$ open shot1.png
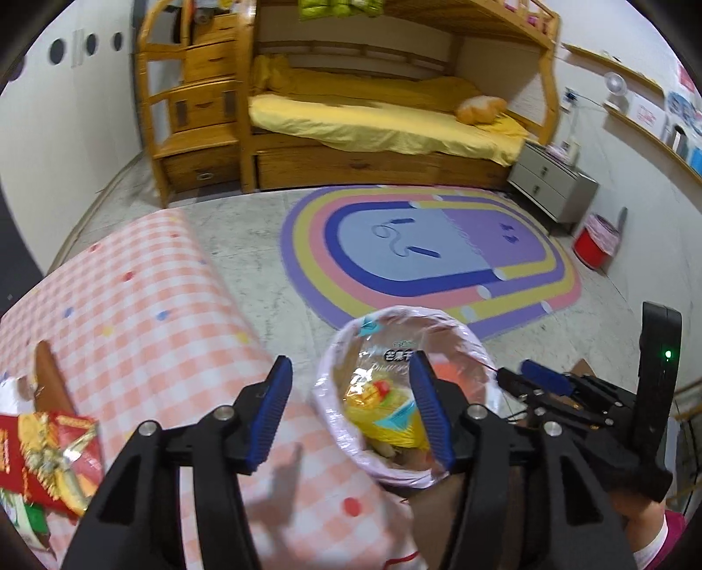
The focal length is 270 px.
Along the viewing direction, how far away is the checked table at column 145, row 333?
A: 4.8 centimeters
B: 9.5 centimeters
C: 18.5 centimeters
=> C
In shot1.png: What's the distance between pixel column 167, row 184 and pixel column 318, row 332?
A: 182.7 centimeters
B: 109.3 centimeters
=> B
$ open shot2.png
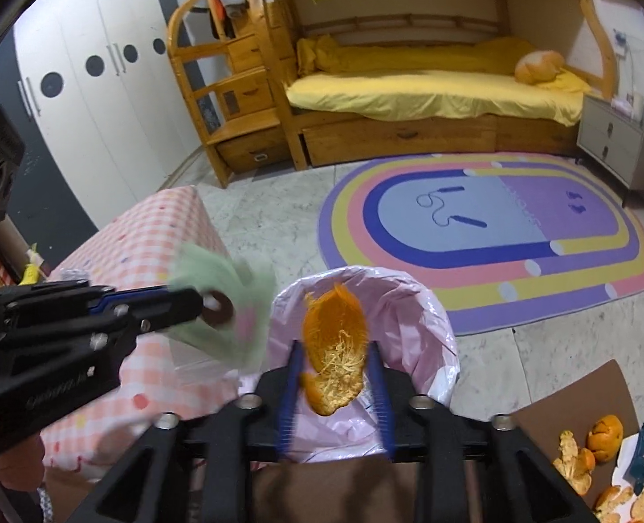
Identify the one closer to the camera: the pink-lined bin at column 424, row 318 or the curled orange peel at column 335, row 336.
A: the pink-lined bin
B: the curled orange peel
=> B
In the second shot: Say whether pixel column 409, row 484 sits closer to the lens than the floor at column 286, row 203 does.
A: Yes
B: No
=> A
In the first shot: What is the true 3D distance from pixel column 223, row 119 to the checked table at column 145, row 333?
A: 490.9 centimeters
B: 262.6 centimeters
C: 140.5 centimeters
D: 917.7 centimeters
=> C
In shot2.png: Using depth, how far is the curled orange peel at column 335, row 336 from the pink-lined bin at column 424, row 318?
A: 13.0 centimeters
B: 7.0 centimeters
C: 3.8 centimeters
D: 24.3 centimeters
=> D
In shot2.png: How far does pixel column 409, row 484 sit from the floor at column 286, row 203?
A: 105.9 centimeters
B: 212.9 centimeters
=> A
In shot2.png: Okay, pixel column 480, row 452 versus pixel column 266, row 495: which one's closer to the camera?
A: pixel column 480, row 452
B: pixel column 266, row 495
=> A
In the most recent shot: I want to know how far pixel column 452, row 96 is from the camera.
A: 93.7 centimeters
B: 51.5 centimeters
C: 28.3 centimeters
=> A
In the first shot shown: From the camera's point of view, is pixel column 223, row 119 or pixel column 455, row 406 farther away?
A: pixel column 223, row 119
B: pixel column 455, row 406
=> A
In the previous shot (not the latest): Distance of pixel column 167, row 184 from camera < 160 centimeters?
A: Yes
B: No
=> A
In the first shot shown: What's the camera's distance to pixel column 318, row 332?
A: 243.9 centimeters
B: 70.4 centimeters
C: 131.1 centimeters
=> B
